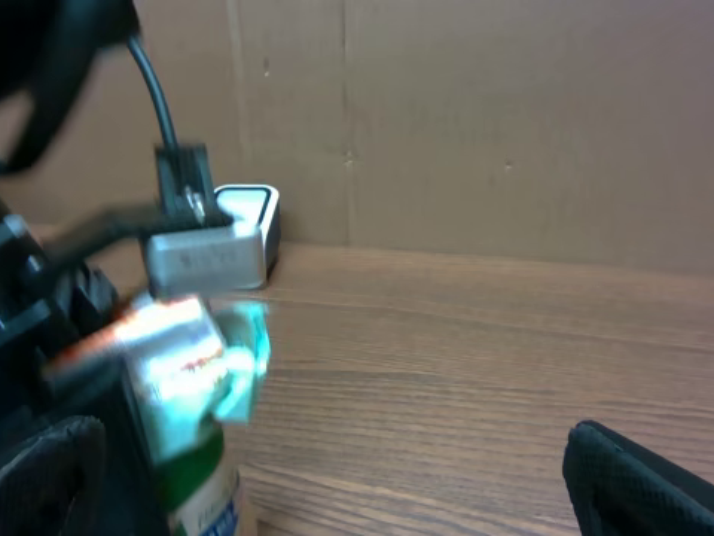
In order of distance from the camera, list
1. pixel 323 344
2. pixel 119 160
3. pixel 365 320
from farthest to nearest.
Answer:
pixel 119 160 > pixel 365 320 > pixel 323 344

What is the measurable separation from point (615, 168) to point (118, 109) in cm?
64.4

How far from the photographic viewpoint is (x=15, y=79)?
14.2cm

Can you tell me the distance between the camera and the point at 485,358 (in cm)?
42.7

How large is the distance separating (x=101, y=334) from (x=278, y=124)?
1.632 feet

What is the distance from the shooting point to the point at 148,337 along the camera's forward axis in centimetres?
16.4

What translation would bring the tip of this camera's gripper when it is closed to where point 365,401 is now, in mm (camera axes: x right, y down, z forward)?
(10, 69, 283)

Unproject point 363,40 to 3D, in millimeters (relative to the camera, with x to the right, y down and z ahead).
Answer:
(7, -258, 547)

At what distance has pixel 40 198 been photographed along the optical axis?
2.530 feet

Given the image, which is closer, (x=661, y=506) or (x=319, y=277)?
(x=661, y=506)

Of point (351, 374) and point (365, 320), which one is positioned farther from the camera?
point (365, 320)

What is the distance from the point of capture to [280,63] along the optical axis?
580mm

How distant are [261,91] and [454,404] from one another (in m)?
0.442

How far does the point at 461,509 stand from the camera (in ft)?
0.954

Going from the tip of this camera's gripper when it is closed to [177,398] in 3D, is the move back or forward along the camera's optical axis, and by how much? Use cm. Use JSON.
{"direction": "forward", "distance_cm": 7.3}

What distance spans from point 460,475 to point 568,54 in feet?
1.420

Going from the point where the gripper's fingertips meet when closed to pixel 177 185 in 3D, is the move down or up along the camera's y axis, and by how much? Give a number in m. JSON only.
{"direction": "up", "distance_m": 0.066}

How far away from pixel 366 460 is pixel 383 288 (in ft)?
0.813

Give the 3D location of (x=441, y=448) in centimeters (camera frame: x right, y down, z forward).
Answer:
(5.7, 12.4, 33.4)

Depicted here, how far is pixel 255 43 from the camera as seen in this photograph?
0.577 m

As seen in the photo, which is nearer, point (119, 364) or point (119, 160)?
point (119, 364)

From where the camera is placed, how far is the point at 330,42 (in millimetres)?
556

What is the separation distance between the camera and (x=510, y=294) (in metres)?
0.529

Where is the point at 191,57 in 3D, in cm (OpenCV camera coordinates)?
(-21.2, -26.8, 60.3)

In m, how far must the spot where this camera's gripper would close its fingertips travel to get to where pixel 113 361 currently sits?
0.094

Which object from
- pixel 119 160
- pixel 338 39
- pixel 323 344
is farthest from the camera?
pixel 119 160

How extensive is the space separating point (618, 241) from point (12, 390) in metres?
0.600
